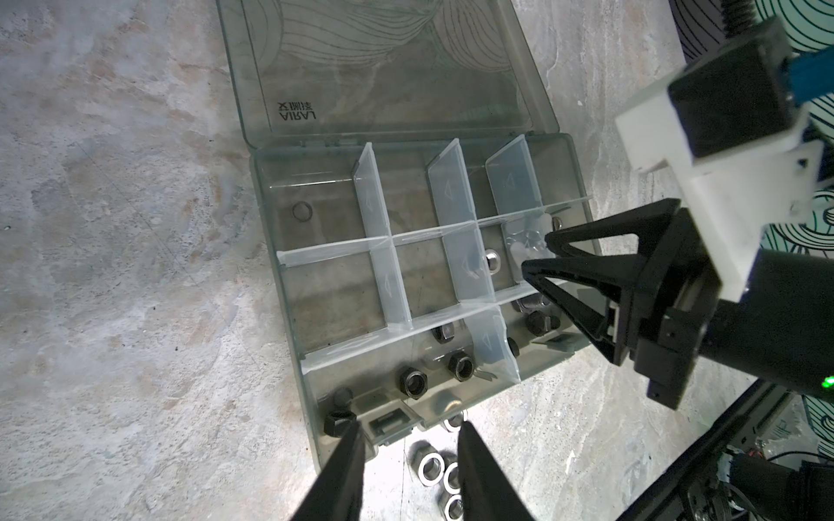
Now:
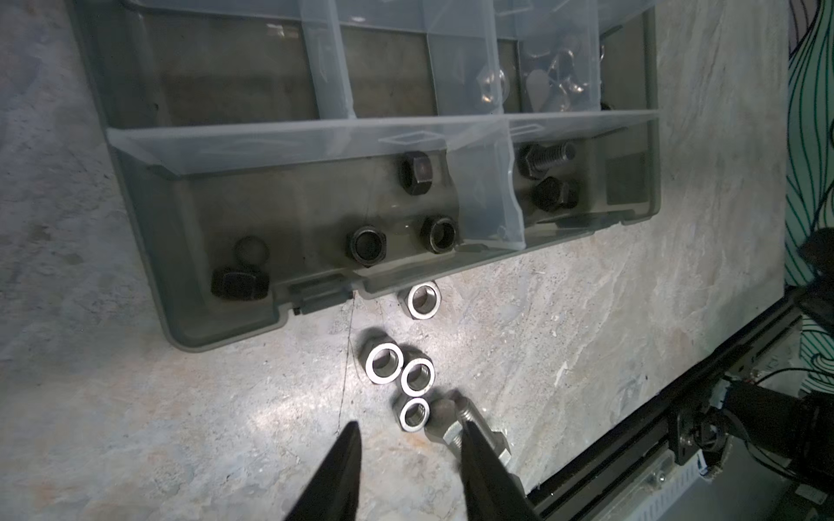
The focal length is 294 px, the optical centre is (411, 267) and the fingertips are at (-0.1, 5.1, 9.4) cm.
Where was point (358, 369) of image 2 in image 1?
[412, 474]
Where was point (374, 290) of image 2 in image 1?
[427, 426]
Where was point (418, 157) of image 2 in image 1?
[445, 325]
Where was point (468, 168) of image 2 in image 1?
[477, 327]
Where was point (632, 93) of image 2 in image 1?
[584, 247]
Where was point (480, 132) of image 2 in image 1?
[482, 311]
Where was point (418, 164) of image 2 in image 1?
[445, 328]
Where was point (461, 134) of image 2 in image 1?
[471, 312]
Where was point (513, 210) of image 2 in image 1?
[509, 356]
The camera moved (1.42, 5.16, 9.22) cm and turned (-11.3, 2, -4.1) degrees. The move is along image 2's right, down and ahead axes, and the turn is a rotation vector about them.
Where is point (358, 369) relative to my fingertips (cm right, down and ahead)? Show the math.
In image 1: (412, 474)
Lens distortion: small
Without the rotation = (412, 474) rotated by (11.3, -2, 4.1) degrees = (391, 396)
Disparity in x = 391 - 358 = 33 px
Pixels from centre = 391 - 411 = -20 px
Depth = (focal length × move right - pixels from centre × move ahead) / disparity = (294 × 1.42 - (-20) × 9.22) / 33 = (417.48 - (-184.4)) / 33 = 601.88 / 33 = 18.2 cm
Right of the camera ≈ -3.2 cm
Down from the camera ≈ 5.9 cm
Offset = (right, down, depth) - fingertips = (-3.2, 5.9, 18.2) - (-0.1, 5.1, 9.4) = (-3.1, 0.8, 8.8) cm
Between the fingers? no
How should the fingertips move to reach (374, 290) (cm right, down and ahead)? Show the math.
In image 1: (427, 426)
Lens distortion: small, but non-square pixels can throw off triangulation
Estimated depth ≈ 13.0 cm
Right of the camera = (x - centre x) × depth / focal length = (374 - 411) × 13.0 / 294 = -1.6 cm
Down from the camera = (y - centre y) × depth / focal length = (290 - 267) × 13.0 / 294 = 1.0 cm
Offset = (right, down, depth) - fingertips = (-1.6, 1.0, 13.0) - (-0.1, 5.1, 9.4) = (-1.5, -4.1, 3.6) cm
Between the fingers? no
